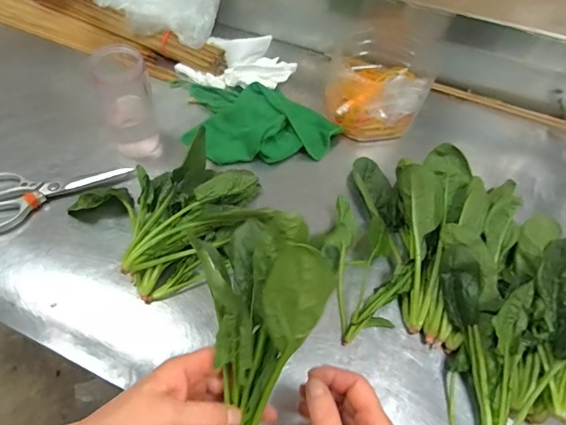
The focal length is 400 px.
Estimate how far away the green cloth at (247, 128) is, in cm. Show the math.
Opposite edges: (173, 83), (342, 131)
Real size ≈ 25.7 cm
Size in pixels = sqrt((342 - 173)^2 + (131 - 83)^2) = 176 px
Depth = focal length * real size / size in pixels = 400 * 25.7 / 176 = 58.4 cm
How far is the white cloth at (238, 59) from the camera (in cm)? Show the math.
Opposite edges: (174, 65), (297, 65)
Real size ≈ 19.8 cm
Size in pixels = 297 - 174 = 123 px
Depth = focal length * real size / size in pixels = 400 * 19.8 / 123 = 64.4 cm
